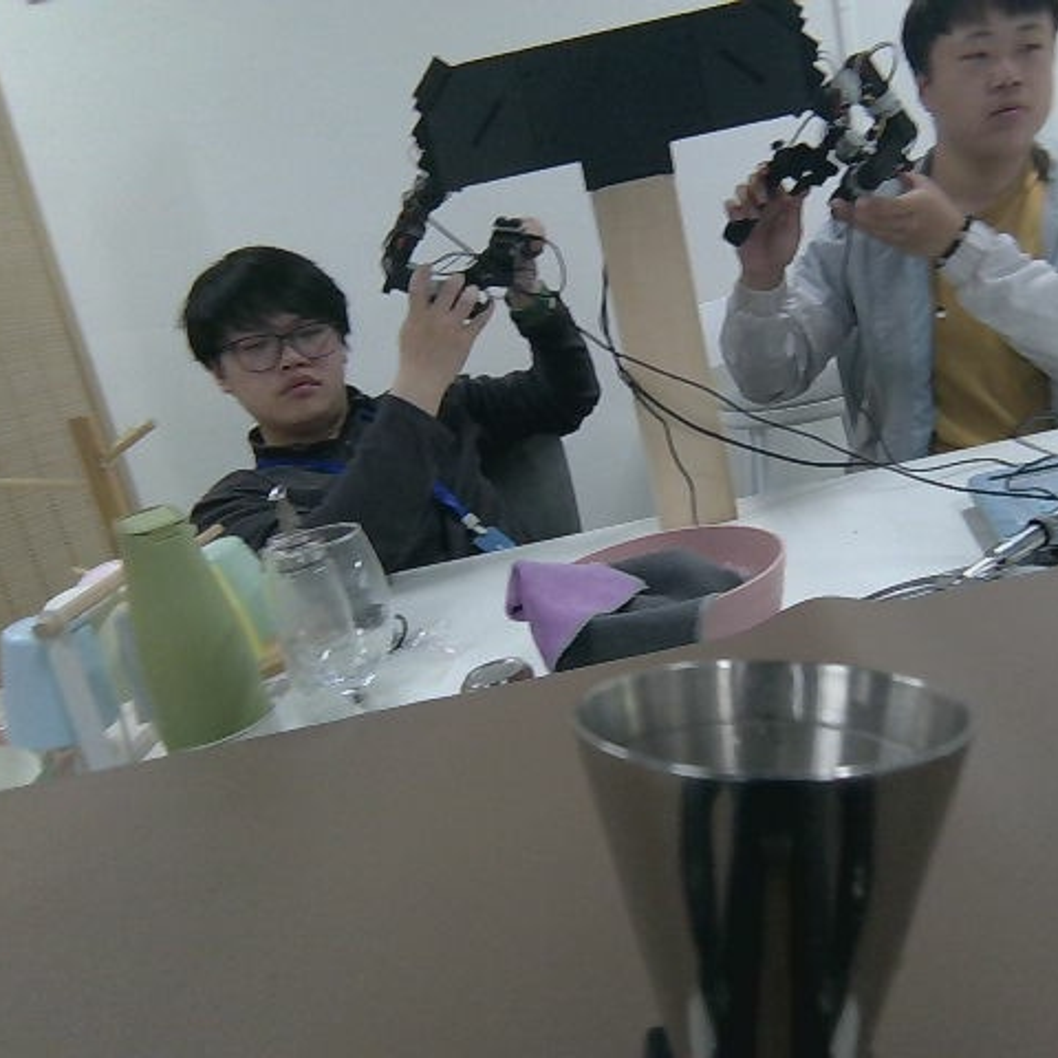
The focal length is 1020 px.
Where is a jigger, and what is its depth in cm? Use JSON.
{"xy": [772, 794], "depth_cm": 13.0}
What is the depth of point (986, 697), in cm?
47.7
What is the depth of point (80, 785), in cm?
59.8
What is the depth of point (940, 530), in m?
1.02
